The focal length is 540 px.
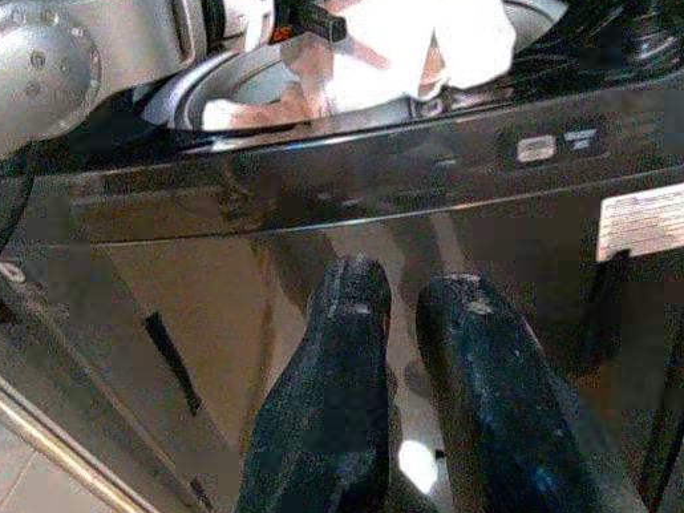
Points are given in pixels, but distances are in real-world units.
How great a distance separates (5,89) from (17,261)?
0.617 feet

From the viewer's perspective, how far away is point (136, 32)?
0.777 feet

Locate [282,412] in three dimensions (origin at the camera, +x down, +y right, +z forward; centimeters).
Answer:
(1.8, -0.7, 6.3)

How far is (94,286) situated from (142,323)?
0.140 ft

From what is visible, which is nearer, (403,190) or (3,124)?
(3,124)

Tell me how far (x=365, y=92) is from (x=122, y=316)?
23.0 centimetres

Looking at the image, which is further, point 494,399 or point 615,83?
point 615,83

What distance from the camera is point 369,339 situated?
0.072 meters

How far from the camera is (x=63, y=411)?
48.6 cm

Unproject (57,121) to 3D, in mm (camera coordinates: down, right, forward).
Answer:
(-57, -120, 232)

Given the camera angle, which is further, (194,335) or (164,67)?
(194,335)

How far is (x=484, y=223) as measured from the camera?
296mm

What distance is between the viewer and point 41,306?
392mm

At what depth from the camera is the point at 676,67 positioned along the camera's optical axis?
0.797ft

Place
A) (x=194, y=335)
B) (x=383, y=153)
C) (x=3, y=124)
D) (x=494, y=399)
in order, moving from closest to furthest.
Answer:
(x=494, y=399) < (x=3, y=124) < (x=383, y=153) < (x=194, y=335)

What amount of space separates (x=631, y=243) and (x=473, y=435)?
0.275 meters

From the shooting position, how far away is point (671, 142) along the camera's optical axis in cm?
25.6

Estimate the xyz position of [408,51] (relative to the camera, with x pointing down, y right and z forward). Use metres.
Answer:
(-0.122, 0.039, 0.316)

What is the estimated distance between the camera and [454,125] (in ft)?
0.874

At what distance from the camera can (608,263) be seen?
304mm

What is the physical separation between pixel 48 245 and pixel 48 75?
161mm

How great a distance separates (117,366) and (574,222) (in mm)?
350

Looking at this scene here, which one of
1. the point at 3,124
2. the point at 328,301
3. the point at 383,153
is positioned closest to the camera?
the point at 328,301
